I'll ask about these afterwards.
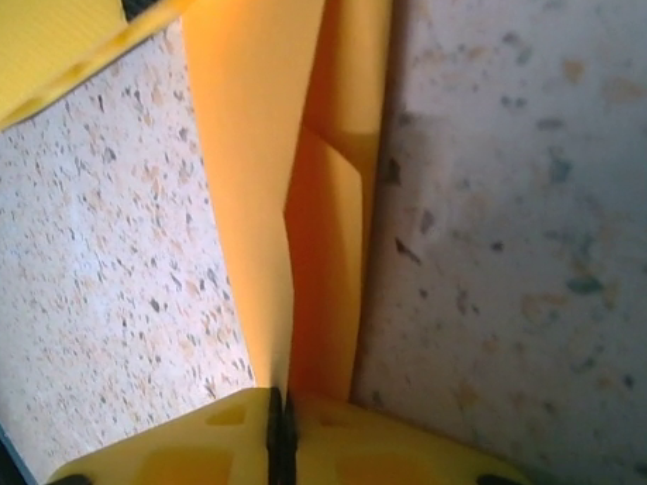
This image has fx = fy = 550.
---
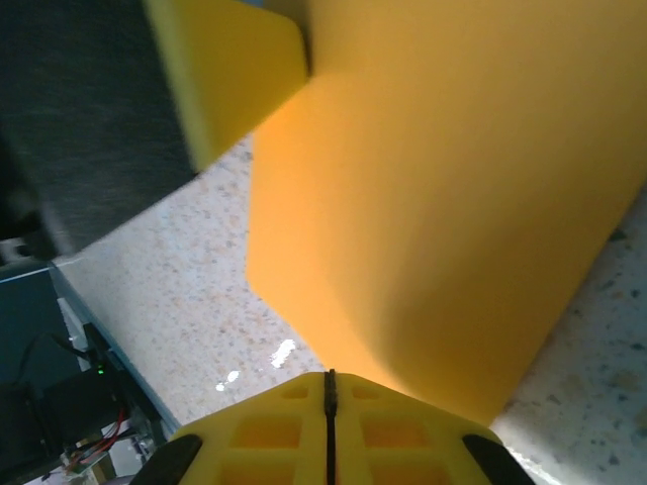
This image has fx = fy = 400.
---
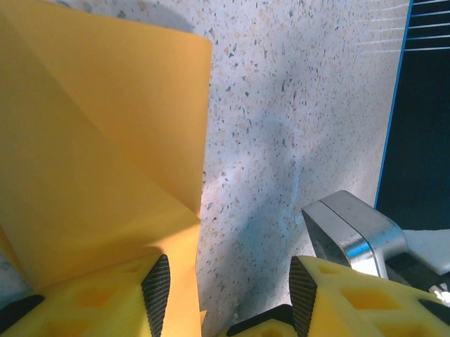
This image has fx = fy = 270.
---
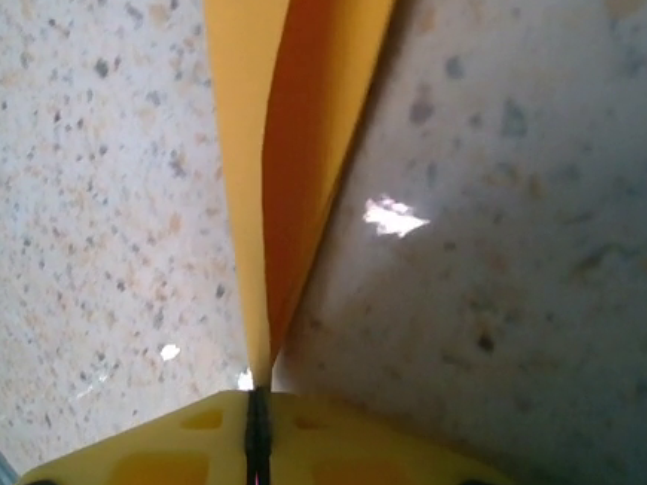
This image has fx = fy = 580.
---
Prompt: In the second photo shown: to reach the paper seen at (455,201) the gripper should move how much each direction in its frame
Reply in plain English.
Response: Move the gripper 0.026 metres right, 0.044 metres up and 0.009 metres forward.

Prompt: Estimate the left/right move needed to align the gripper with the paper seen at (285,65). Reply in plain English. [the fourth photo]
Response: Probably 0.003 metres right.

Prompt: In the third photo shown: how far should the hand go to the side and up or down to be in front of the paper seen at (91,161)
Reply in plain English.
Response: I'd say 0.035 metres left and 0.043 metres up.

